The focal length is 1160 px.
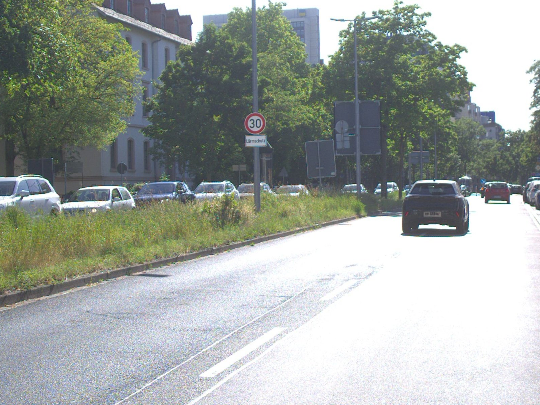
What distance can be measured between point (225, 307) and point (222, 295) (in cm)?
130

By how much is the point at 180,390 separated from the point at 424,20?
2304 inches

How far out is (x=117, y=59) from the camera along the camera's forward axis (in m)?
75.7

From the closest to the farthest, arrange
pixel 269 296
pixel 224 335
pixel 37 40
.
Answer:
1. pixel 224 335
2. pixel 269 296
3. pixel 37 40

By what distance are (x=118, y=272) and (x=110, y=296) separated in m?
2.42

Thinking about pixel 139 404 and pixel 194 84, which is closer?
pixel 139 404

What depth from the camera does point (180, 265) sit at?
20402 mm

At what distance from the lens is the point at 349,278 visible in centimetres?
1789

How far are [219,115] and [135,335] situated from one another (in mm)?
63226

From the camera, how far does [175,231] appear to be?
22.5 metres

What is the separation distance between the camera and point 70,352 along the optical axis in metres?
10.3

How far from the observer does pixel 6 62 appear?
49350 millimetres

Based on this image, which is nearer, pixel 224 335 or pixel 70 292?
pixel 224 335

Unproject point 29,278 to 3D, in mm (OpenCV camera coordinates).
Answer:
(-3093, 970, 14901)

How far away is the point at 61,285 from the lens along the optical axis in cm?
1544

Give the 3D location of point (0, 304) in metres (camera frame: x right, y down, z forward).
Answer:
(-3.14, 1.18, 13.47)

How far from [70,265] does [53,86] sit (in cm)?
4023

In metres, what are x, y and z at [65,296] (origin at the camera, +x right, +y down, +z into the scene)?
(-2.71, 1.24, 15.36)

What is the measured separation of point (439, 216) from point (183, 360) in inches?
910

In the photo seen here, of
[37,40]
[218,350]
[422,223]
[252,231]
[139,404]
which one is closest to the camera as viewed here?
[139,404]

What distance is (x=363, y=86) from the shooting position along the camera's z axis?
64.0m

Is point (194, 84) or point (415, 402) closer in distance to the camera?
point (415, 402)

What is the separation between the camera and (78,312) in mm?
13380
